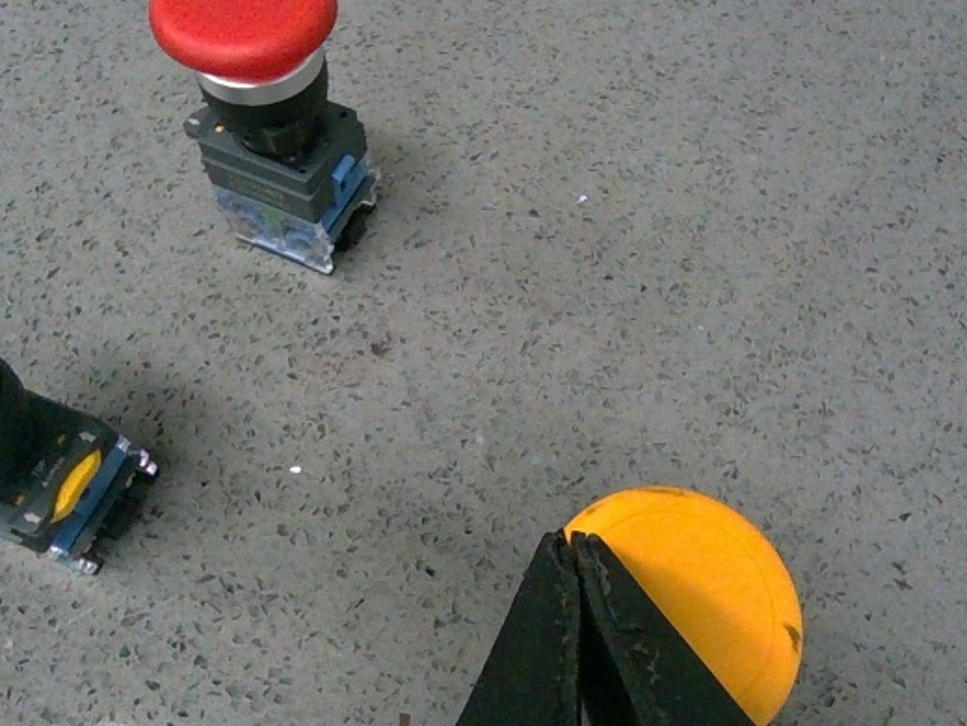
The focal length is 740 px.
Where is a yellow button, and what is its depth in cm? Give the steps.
Position in the image: (709, 605)
Edge pixels: (620, 492), (798, 668)
Size in pixels = √((798 - 620)² + (668 - 492)²) = 250 px
Real size ≈ 3.5 cm
Distance = focal length × real size / size in pixels = 740 × 3.5 / 250 = 10.4 cm
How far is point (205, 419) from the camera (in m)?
0.199
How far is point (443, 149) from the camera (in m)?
0.244
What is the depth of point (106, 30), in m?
0.257
